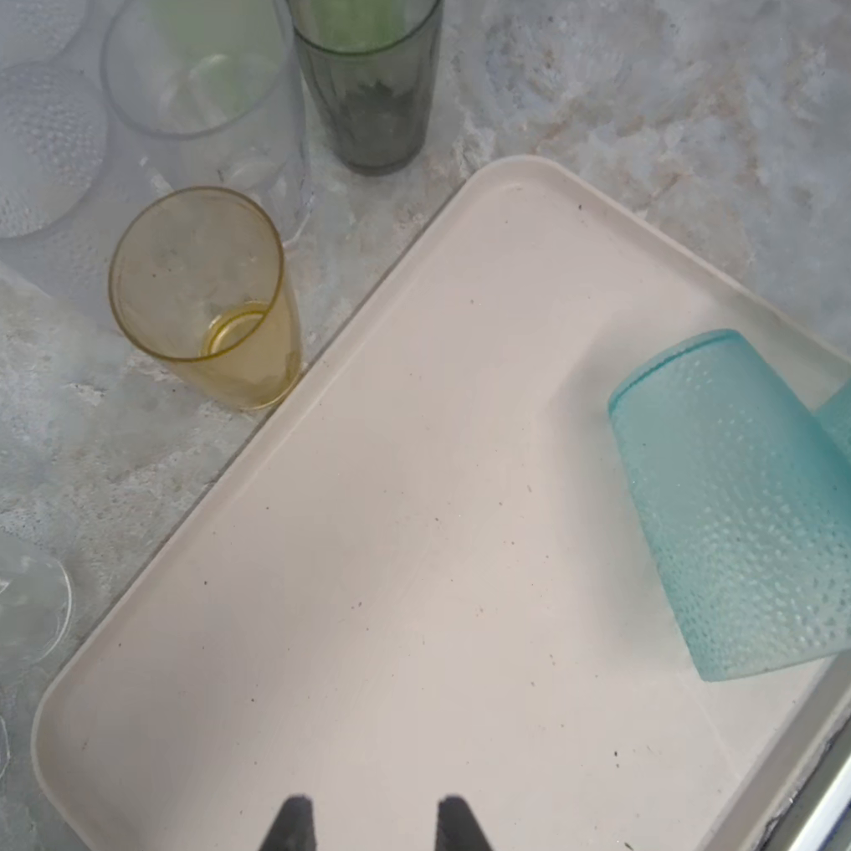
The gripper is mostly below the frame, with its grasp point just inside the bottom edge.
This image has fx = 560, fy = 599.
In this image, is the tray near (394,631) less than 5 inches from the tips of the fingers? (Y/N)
N.
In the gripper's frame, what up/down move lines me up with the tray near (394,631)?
3.3 inches down.
